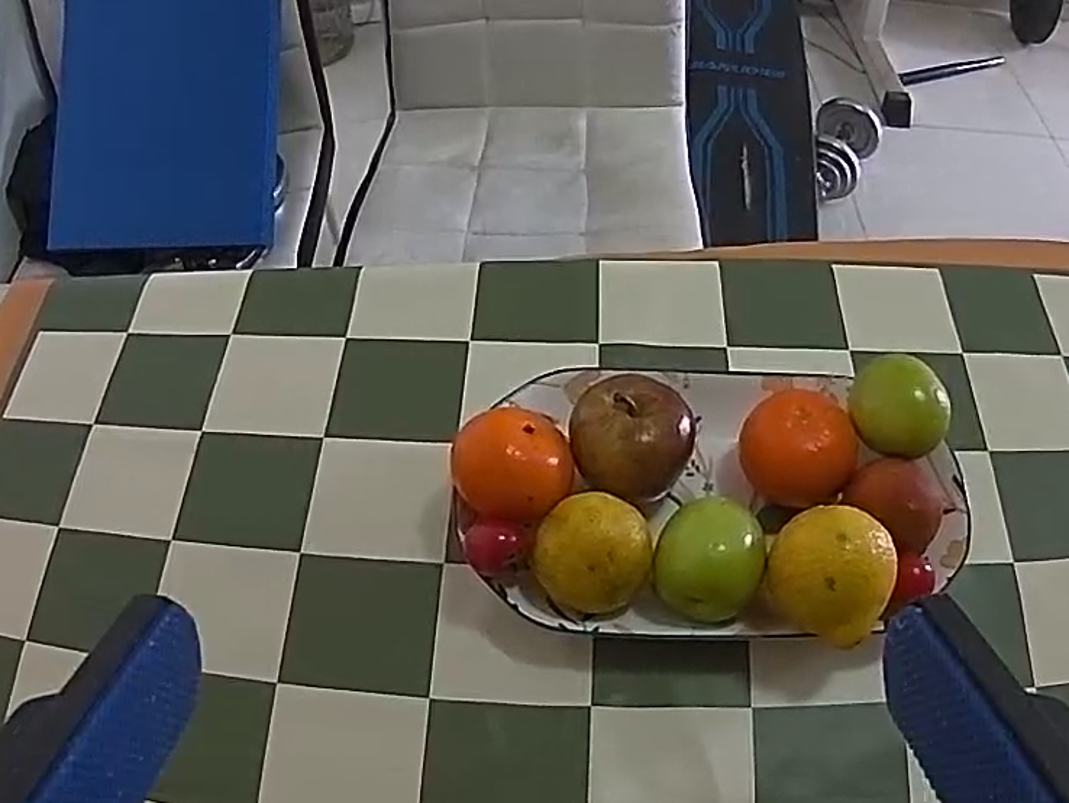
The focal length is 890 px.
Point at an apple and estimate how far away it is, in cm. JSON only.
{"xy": [630, 426], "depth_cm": 43.0}
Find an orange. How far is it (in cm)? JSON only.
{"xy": [800, 447], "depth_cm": 43.2}
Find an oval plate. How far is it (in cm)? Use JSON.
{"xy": [719, 400], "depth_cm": 49.2}
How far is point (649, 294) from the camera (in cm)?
56.5
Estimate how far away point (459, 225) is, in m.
1.037
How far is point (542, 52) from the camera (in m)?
1.124
